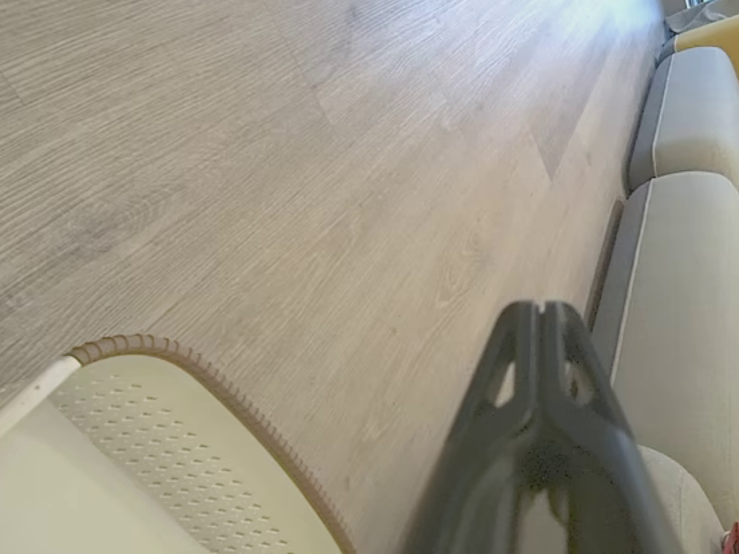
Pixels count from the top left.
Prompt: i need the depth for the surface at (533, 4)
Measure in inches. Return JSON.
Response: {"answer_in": 59.1}

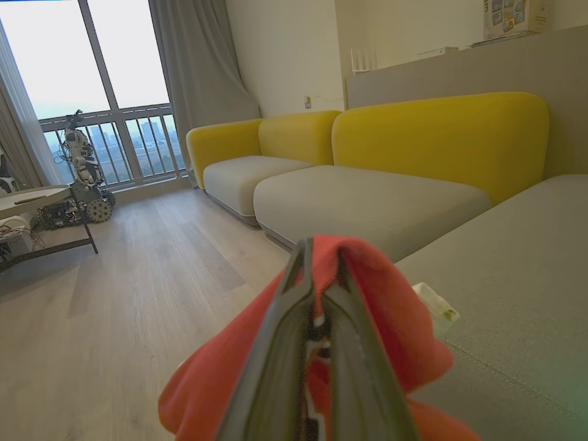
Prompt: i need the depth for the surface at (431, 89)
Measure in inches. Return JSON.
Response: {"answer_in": 59.7}

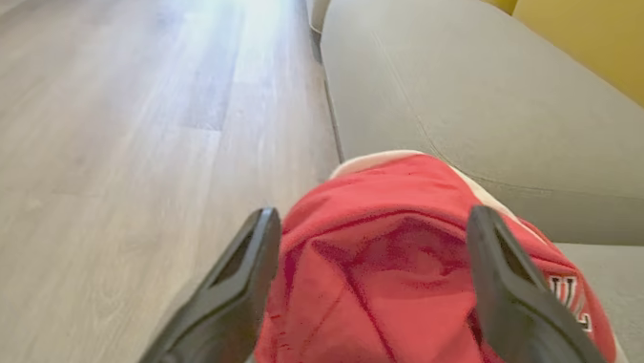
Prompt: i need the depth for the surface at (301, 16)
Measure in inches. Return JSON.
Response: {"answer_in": 81.8}

